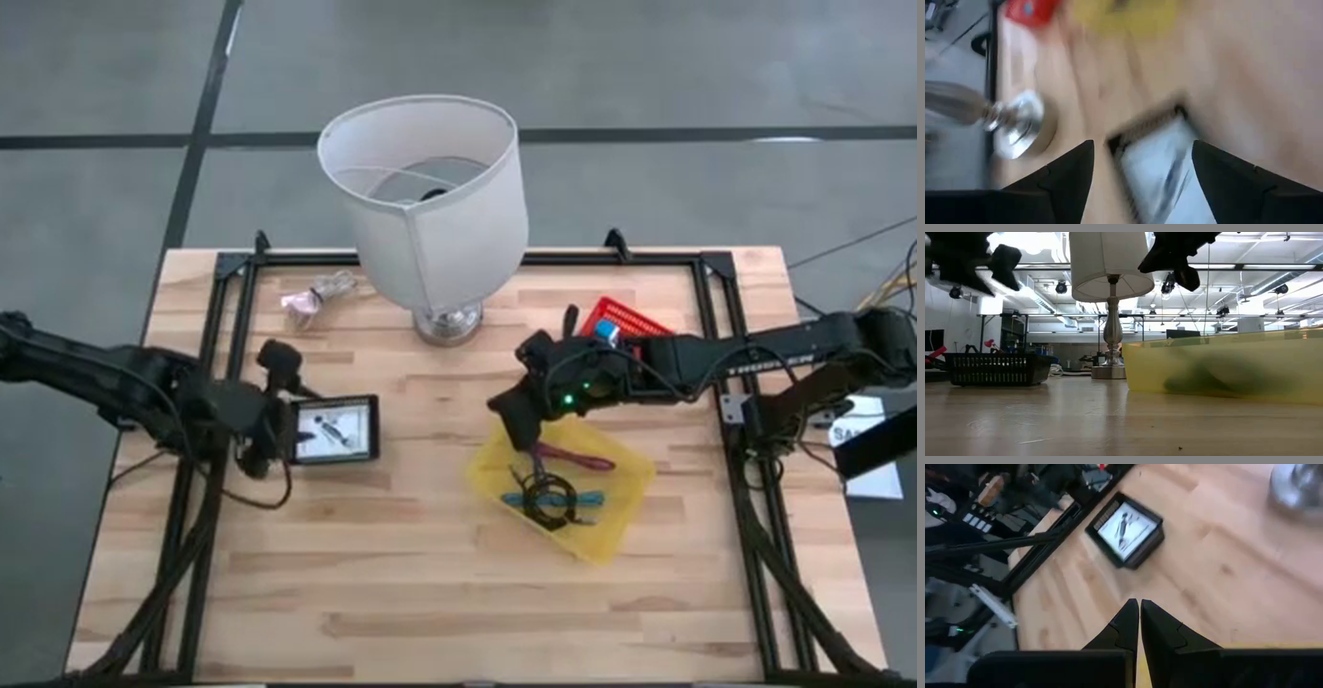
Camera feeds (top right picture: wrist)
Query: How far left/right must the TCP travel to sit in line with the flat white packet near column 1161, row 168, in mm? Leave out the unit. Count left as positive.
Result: -29
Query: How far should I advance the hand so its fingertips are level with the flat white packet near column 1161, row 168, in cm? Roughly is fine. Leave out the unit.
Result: 9
